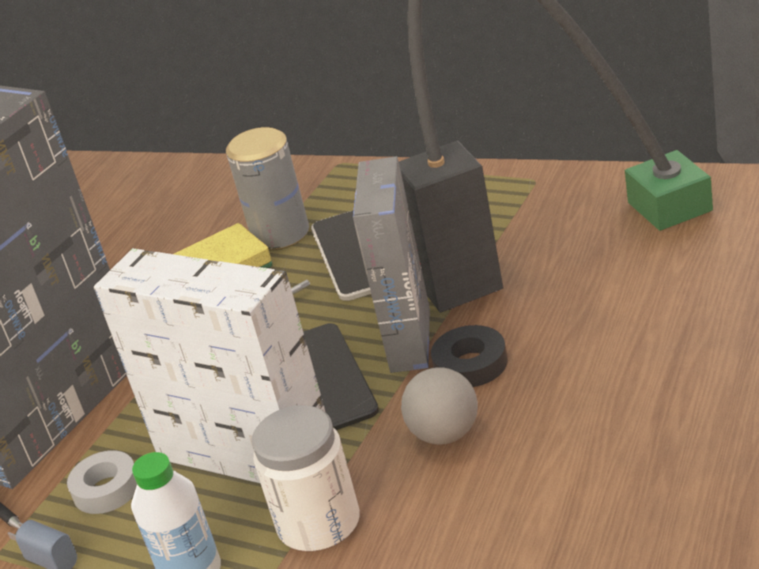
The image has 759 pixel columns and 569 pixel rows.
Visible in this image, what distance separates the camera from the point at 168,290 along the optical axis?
1.16 metres

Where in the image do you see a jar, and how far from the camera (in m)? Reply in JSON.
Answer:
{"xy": [305, 477], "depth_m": 1.108}

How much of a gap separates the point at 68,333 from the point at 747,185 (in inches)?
28.06

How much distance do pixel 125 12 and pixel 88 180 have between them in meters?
2.59

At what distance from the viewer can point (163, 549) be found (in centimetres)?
112.2

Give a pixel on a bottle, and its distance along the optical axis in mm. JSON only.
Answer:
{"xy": [171, 517], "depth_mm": 1104}

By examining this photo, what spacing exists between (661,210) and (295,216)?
393 mm

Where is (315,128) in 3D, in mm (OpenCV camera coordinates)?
(-154, -377, 3395)

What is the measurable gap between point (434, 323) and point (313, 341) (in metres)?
0.12

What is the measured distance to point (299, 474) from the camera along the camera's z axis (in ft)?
3.63

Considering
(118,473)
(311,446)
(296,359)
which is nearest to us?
(311,446)

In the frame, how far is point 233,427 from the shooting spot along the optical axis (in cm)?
120.9

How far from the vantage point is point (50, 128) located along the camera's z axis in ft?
4.16

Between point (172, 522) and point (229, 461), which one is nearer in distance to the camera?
point (172, 522)

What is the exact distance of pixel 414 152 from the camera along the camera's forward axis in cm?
321.0

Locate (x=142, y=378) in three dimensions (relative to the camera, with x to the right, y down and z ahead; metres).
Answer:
(-0.207, 0.082, 1.229)

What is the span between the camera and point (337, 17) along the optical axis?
153.57 inches

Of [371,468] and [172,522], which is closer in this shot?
[172,522]

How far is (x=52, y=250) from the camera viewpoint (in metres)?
1.29
